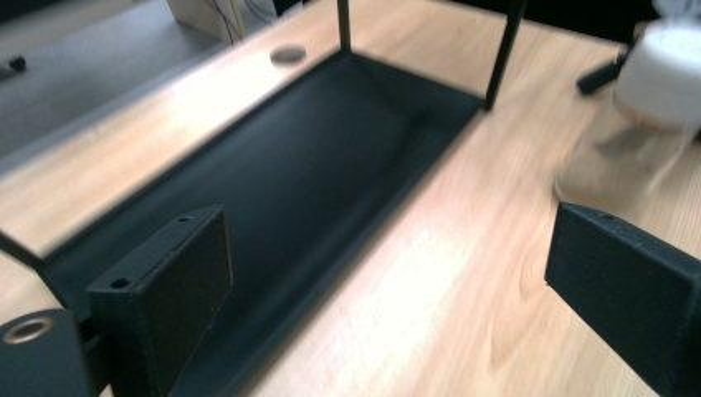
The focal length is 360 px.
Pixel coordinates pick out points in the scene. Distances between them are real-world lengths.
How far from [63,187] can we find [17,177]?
0.061 m

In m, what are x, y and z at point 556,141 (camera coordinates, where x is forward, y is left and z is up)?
(0.377, -0.217, 0.061)

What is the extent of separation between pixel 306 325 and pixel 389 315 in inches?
2.43

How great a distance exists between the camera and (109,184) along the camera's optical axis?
0.373 meters

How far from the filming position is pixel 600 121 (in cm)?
27.8

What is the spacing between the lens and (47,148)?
1.298 metres

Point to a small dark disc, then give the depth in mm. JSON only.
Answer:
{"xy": [286, 55], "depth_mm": 515}

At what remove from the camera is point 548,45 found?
49.5cm

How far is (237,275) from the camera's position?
0.295 meters

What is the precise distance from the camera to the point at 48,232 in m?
0.337

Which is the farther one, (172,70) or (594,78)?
(172,70)

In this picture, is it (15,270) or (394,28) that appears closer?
(15,270)

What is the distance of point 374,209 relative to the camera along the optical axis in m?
0.330

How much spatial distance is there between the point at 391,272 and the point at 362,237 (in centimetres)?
4.1

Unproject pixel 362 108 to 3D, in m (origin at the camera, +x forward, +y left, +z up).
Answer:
(0.425, -0.014, 0.107)

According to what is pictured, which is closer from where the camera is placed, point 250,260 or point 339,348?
point 339,348

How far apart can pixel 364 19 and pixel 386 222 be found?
0.396 metres

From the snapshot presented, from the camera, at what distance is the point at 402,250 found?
0.300m
